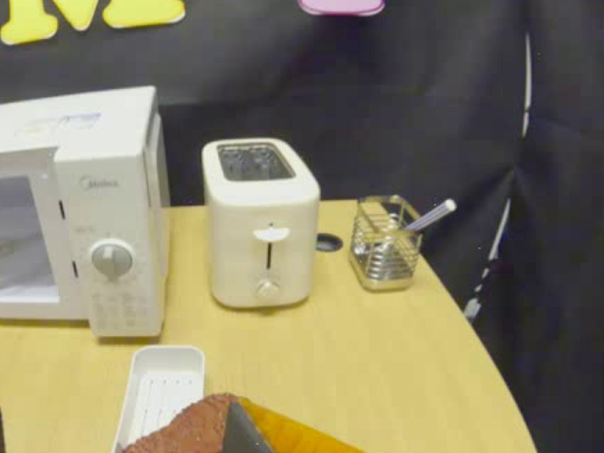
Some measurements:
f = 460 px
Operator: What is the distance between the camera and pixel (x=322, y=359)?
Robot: about 48 centimeters
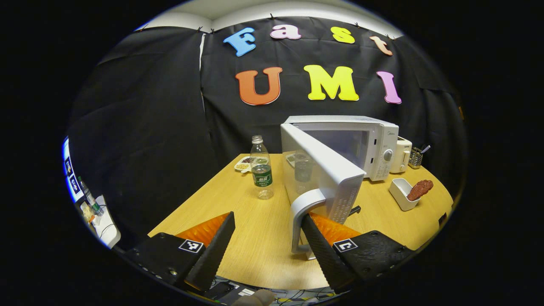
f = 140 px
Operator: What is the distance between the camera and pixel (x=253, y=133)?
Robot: about 83 centimeters
